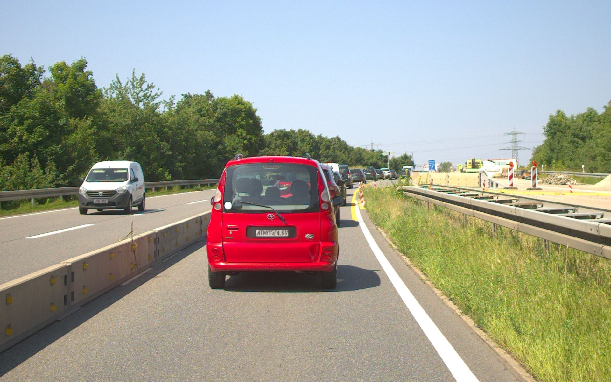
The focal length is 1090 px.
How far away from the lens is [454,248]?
625 inches

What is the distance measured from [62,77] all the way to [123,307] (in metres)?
56.4

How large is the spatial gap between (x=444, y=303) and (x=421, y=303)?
26 centimetres

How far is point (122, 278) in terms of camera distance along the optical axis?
13.2 meters

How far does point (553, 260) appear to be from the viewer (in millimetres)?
12357

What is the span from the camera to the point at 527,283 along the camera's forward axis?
11.1 m

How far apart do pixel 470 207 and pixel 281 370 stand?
1124cm

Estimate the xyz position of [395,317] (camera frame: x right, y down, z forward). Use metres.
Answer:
(0.94, 1.32, 11.13)

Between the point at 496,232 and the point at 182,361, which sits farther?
the point at 496,232

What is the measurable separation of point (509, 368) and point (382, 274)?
7.24 metres

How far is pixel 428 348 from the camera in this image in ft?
30.1

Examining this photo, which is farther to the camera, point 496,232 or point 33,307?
point 496,232

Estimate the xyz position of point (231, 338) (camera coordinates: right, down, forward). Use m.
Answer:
(-0.65, 1.34, 9.77)

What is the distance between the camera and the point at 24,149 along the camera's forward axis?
172 ft

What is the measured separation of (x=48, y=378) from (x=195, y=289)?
18.8ft

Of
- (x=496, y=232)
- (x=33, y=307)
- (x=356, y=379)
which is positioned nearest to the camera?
(x=356, y=379)

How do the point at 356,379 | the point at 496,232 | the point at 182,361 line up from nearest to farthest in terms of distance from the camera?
the point at 356,379, the point at 182,361, the point at 496,232

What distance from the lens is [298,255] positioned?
42.7 ft

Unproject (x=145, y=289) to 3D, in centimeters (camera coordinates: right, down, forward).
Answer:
(-197, 127, 1359)

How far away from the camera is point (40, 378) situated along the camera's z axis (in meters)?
7.85

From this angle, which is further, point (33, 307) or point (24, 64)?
point (24, 64)

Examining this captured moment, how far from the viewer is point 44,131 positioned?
52.8 metres

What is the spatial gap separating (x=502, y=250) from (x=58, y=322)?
6.50 m
